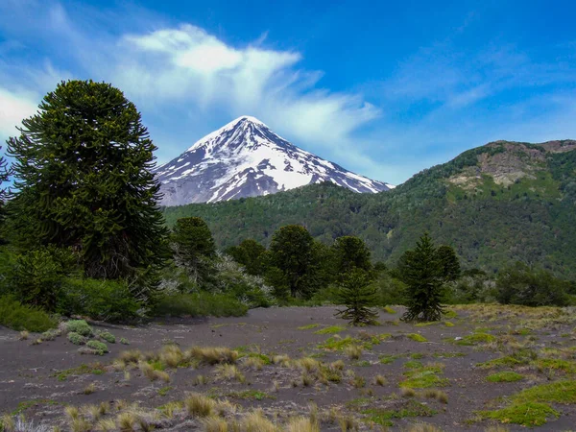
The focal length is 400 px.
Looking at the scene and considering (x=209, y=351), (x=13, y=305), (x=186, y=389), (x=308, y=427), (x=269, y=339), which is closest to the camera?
(x=308, y=427)

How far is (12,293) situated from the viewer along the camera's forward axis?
12.7 metres

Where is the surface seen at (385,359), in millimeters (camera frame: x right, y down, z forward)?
(2519, 3711, 10273)

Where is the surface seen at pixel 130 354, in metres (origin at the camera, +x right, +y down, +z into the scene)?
(-3.69, 3.25, 9.30)

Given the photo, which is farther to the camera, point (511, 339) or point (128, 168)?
point (128, 168)

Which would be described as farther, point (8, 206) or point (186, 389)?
point (8, 206)

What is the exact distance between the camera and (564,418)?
554 cm

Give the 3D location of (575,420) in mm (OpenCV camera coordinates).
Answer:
(3949, 2802, 5457)

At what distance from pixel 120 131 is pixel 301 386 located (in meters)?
13.5

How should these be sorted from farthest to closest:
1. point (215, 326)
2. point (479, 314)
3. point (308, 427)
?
point (479, 314) → point (215, 326) → point (308, 427)

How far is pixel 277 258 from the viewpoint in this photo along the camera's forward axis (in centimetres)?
4081

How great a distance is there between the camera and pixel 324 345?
12.8 m

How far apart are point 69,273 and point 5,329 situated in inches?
152

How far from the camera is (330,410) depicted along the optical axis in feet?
19.3

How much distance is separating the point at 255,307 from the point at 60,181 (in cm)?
1751

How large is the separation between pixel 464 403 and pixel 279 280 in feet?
98.7

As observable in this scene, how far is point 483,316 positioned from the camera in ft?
89.6

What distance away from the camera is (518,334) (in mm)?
15945

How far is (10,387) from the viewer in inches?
262

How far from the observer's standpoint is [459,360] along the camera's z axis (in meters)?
10.2

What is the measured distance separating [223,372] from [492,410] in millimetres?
4885

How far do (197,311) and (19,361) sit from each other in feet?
43.4
